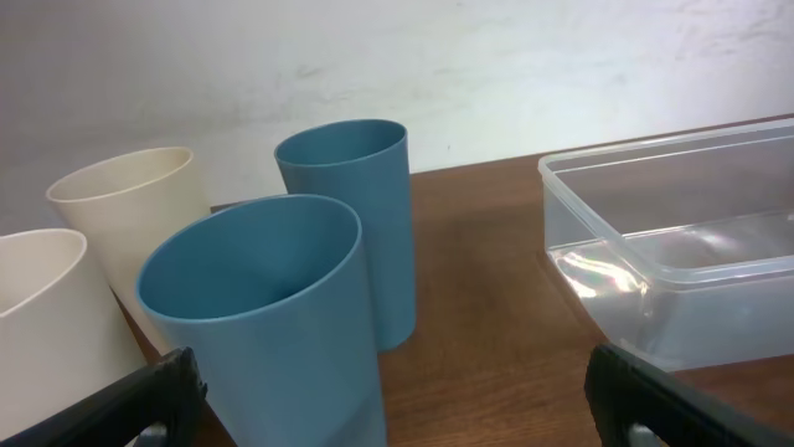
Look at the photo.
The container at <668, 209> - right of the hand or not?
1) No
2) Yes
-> 2)
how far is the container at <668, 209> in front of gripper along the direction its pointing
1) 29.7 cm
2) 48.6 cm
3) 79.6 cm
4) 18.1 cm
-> 1)
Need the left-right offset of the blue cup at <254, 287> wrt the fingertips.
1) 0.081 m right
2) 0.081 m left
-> 2)
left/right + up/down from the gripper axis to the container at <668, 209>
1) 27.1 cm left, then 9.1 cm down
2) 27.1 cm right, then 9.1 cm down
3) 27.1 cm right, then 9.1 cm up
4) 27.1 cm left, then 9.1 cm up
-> 2)
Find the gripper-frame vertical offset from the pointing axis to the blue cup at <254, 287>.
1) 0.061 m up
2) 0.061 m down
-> 2)
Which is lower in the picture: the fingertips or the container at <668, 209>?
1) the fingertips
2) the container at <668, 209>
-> 1)
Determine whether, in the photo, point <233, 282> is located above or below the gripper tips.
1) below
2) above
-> 2)
